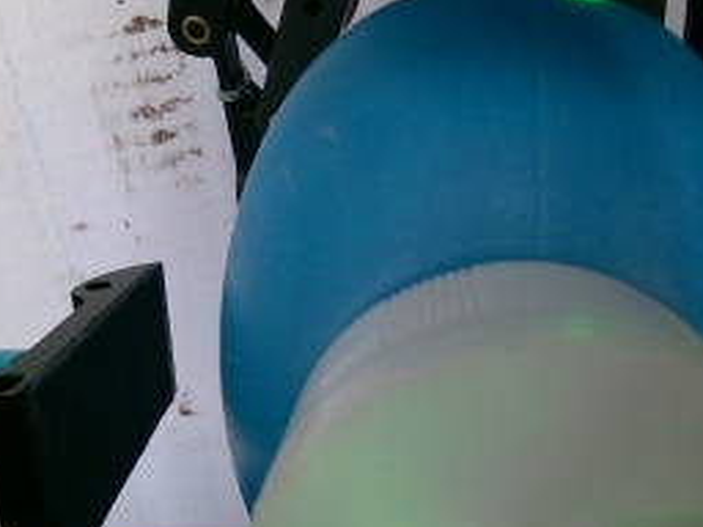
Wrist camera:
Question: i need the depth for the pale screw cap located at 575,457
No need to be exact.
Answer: about 2 inches

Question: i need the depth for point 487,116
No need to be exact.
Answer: about 3 inches

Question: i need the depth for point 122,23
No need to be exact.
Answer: about 10 inches

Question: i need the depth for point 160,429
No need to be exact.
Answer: about 12 inches

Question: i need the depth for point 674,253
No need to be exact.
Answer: about 3 inches

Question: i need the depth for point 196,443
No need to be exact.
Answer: about 12 inches

